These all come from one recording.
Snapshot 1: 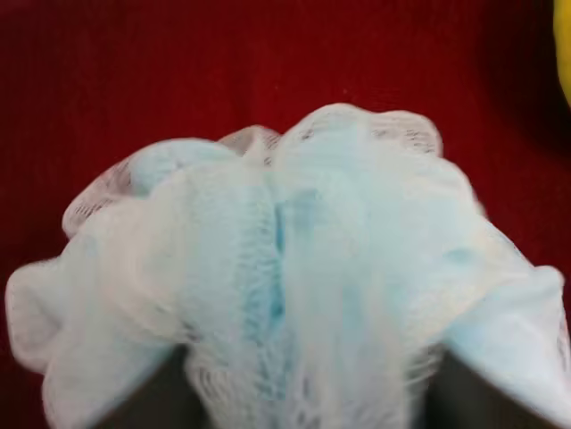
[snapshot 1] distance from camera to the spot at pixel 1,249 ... 9 inches
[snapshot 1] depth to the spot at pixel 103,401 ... 3 inches
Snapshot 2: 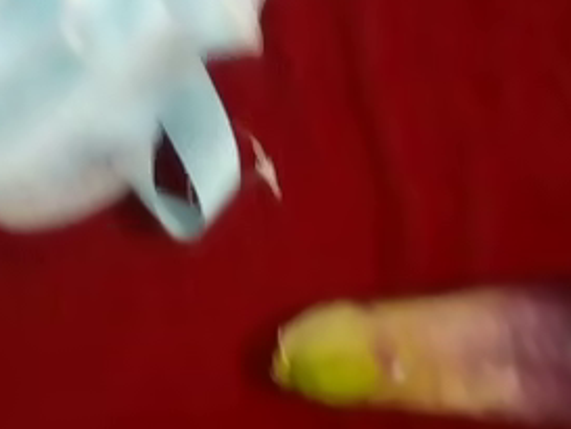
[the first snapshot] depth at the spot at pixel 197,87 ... 9 inches
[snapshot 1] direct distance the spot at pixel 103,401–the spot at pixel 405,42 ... 8 inches
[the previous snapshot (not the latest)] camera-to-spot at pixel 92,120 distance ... 9 inches
